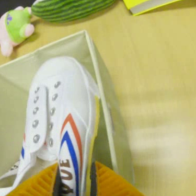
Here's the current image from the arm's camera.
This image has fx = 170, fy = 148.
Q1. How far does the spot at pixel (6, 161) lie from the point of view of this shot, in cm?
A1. 23 centimetres

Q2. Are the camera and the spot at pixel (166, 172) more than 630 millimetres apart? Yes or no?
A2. no

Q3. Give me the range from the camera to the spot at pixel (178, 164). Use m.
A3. 0.28 metres

